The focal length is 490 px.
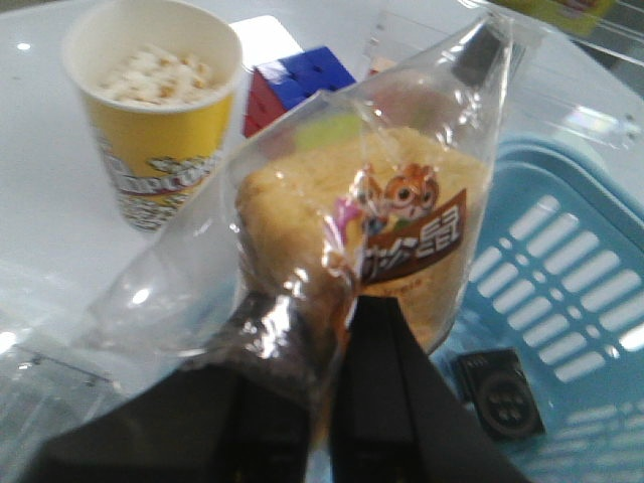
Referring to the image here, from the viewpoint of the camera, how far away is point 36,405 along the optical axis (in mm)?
370

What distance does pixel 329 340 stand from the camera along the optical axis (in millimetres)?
92

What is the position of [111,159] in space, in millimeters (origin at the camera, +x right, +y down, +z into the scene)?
(-161, -45, 378)

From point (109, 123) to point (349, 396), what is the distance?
305 mm

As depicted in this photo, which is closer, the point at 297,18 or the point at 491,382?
the point at 491,382

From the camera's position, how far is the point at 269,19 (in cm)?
66.7

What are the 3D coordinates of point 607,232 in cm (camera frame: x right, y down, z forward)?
(19.9, 1.0, 34.8)

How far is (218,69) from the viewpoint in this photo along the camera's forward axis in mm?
366

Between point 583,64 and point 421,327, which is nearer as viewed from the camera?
point 421,327

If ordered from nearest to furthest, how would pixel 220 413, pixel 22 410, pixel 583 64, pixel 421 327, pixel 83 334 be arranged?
pixel 220 413 → pixel 421 327 → pixel 22 410 → pixel 83 334 → pixel 583 64

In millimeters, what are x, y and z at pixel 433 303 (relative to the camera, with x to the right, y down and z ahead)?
(30, 23, 135)

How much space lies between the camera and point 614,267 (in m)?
0.353

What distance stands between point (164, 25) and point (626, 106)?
657 millimetres

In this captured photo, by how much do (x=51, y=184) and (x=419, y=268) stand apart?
0.451 meters

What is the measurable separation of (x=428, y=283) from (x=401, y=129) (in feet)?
0.137

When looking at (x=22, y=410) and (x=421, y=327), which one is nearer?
(x=421, y=327)

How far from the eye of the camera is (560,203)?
1.201ft

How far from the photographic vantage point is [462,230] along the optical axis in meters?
0.130

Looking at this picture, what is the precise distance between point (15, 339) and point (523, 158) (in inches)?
16.23

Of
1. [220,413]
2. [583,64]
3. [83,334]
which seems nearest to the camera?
[220,413]

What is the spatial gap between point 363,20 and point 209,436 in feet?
2.352

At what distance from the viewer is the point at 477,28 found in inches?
6.55

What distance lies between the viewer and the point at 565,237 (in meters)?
0.375
